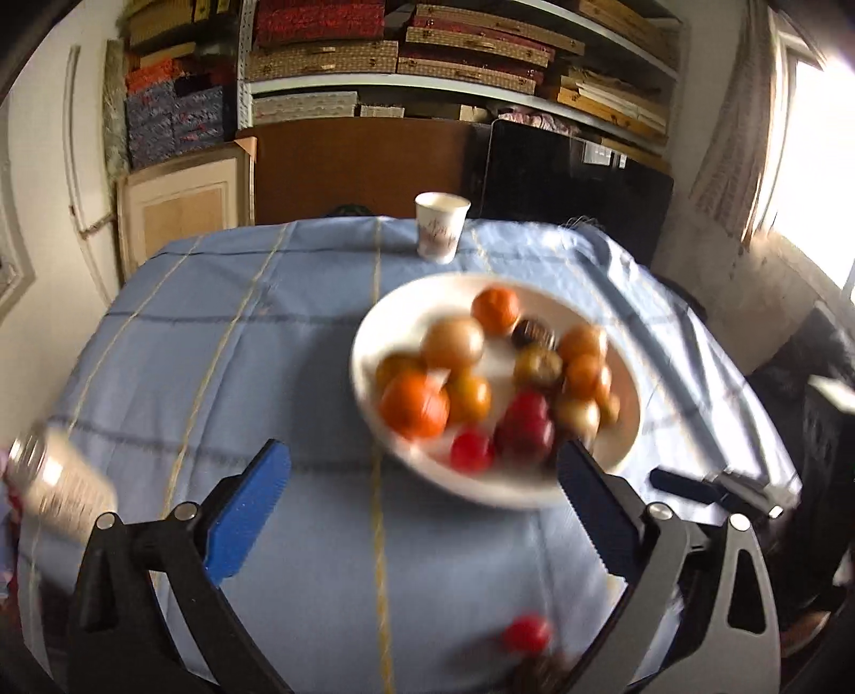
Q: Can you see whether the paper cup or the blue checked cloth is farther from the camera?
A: The paper cup
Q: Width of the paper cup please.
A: 0.06m
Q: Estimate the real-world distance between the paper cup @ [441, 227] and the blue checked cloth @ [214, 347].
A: 0.31m
